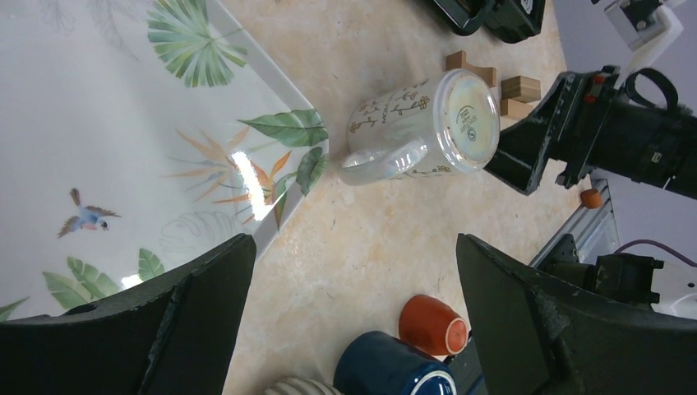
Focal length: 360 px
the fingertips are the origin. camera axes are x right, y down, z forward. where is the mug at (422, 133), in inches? 2.1, -2.7, 5.0
